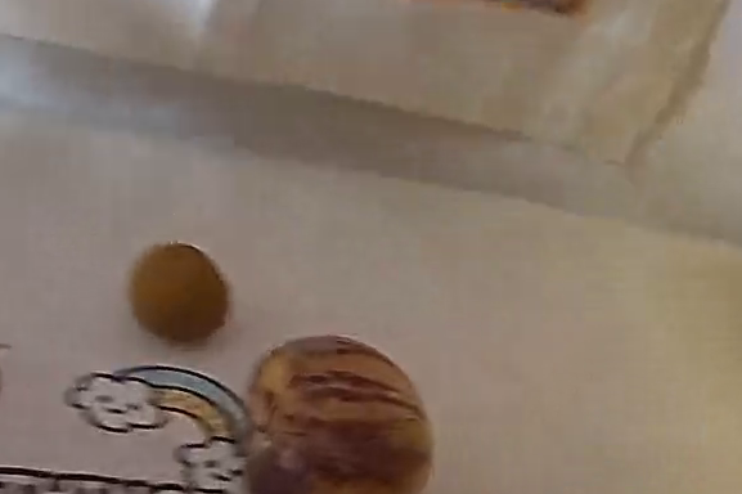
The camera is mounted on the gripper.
Query: Measured lengthwise in real life, which is shorter, the striped tan-and-purple melon-like fruit at (x=342, y=430) or the brown fruit at (x=178, y=290)?
Result: the brown fruit
Query: which direction does the brown fruit at (x=178, y=290) have to move sideways to be centered in the pic?
Result: right
Query: in the image, relative to the brown fruit at (x=178, y=290), is the striped tan-and-purple melon-like fruit at (x=342, y=430) left or right?
Result: right
